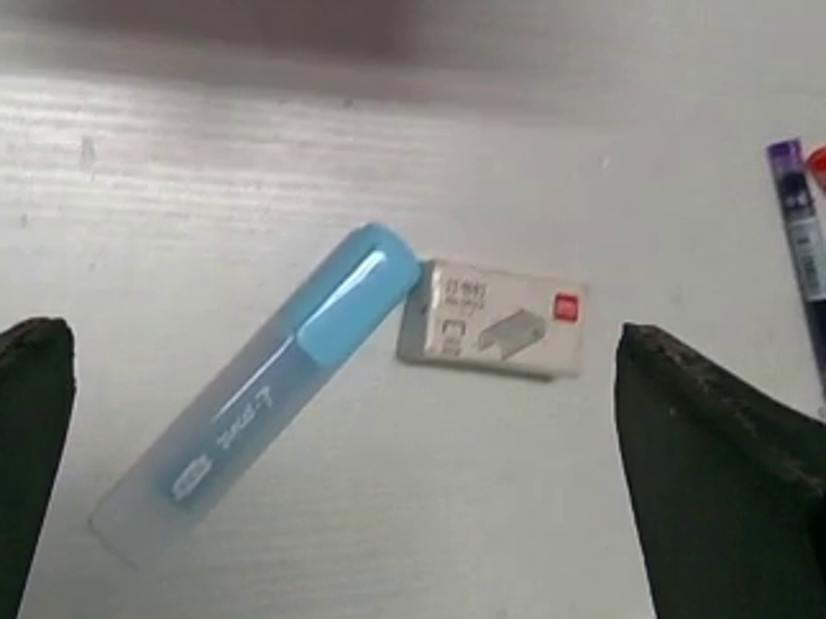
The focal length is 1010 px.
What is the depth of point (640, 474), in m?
0.134
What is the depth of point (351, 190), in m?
0.310
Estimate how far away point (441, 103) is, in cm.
32.1
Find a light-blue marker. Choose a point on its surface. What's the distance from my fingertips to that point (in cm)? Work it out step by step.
Where the fingertips would meet: at (338, 345), depth ≈ 14.9 cm
Light-blue marker: at (369, 274), depth ≈ 29.5 cm
Forward = object depth - fingertip depth = 29.5 - 14.9 = 14.6 cm
Right of the fingertips ≈ 0.4 cm
Down from the fingertips ≈ -0.4 cm
Straight-line distance = sqrt(forward^2 + right^2 + down^2) = sqrt(14.6^2 + 0.4^2 + (-0.4)^2) = 14.6 cm
